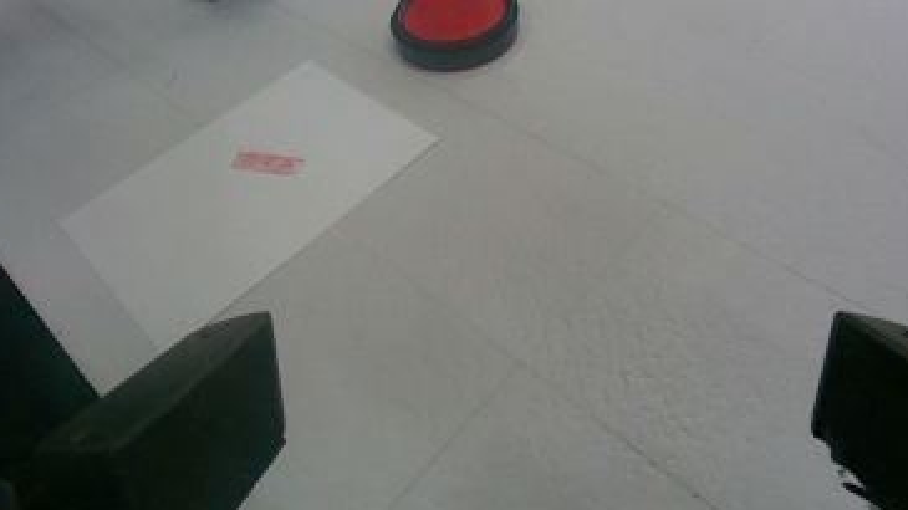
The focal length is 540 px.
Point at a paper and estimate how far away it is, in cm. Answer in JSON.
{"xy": [217, 212], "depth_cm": 24.2}
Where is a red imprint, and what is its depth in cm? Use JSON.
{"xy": [250, 160], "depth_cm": 25.8}
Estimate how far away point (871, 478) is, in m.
0.080
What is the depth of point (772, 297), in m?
0.194
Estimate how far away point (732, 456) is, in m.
0.166
